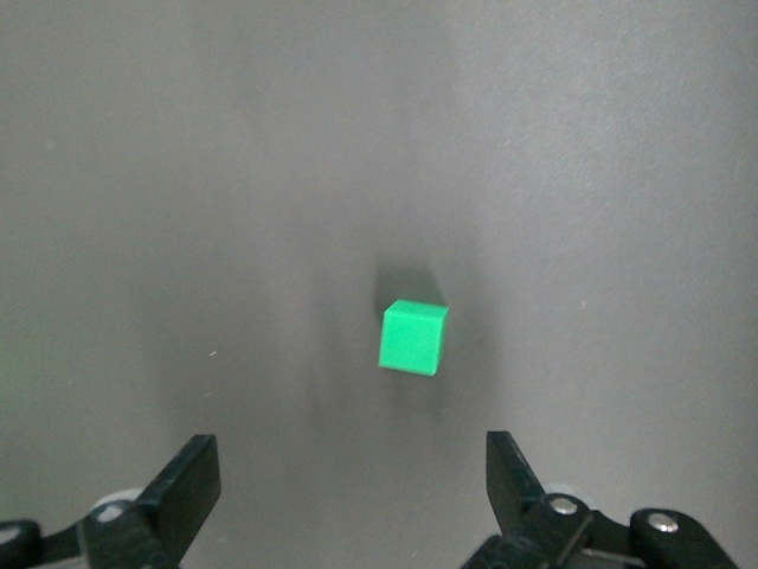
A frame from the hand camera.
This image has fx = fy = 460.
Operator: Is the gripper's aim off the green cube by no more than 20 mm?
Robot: No
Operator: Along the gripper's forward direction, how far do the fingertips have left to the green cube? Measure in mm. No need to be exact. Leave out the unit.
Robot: 115
